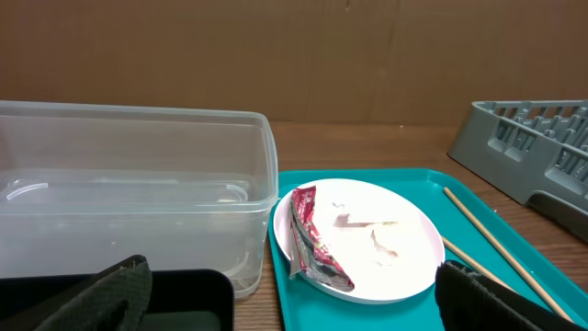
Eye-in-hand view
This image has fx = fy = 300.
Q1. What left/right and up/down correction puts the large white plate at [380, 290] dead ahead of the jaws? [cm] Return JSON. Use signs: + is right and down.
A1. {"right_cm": 8, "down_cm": 16}

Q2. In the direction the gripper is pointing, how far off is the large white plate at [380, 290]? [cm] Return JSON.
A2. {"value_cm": 13}

